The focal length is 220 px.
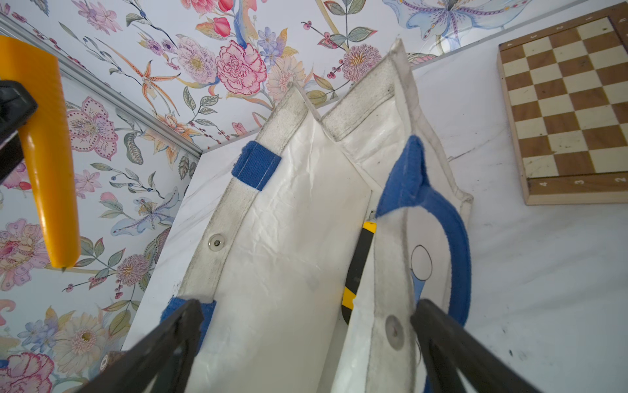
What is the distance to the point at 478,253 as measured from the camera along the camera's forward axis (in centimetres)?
27.2

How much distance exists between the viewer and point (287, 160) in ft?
0.76

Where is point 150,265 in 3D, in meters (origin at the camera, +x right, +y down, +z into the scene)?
(-0.535, 0.247, 0.753)

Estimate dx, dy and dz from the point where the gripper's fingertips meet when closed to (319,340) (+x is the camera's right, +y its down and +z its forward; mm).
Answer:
(16, 139, 199)

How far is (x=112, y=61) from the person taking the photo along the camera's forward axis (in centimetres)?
62.3

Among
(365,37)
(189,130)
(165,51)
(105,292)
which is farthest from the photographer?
(189,130)

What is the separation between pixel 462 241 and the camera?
10.4 cm

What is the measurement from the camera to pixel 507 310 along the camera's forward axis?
9.34 inches

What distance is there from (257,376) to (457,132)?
408 mm

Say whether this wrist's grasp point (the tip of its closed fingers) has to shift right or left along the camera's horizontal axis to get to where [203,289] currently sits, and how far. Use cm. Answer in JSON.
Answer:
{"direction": "left", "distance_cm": 9.5}

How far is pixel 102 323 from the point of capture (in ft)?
2.11

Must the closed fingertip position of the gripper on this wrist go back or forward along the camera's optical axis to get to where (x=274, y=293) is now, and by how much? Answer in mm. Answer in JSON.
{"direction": "forward", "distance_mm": 145}

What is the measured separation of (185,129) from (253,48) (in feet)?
1.48

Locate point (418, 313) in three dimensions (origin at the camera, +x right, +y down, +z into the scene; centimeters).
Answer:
(4.8, 5.0, 9.4)

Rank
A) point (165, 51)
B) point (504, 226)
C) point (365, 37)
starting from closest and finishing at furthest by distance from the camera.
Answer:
point (504, 226) < point (365, 37) < point (165, 51)

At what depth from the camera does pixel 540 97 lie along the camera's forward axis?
0.28 m

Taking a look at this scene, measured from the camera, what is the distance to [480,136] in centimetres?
32.9

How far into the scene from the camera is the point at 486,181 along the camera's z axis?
11.82 inches

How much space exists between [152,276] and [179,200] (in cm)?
27.4

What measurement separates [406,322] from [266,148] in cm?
17.7

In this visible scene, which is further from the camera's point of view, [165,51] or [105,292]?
[105,292]

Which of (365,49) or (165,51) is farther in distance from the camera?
(165,51)

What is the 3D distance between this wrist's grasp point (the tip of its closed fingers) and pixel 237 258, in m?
0.15

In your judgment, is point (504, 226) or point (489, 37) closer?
point (504, 226)

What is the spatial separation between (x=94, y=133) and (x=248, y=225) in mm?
754

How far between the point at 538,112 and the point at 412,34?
278 millimetres

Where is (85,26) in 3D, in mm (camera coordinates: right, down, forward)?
(-559, -380, 552)
